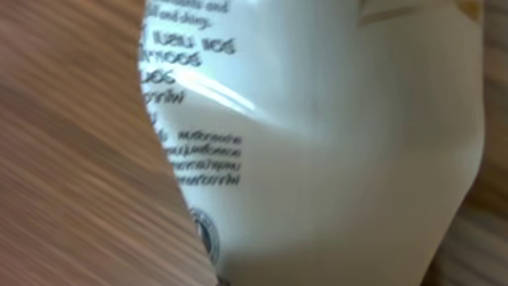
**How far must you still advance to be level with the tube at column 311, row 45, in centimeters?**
0.6 centimeters.

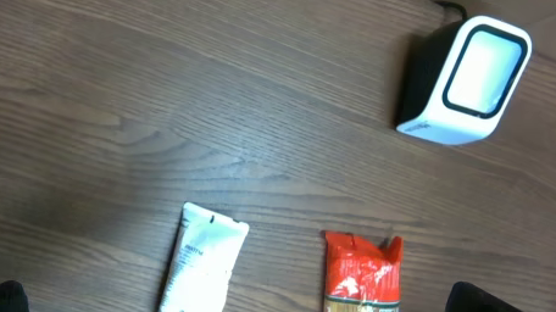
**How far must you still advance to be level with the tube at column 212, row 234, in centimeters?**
25.2 centimeters.

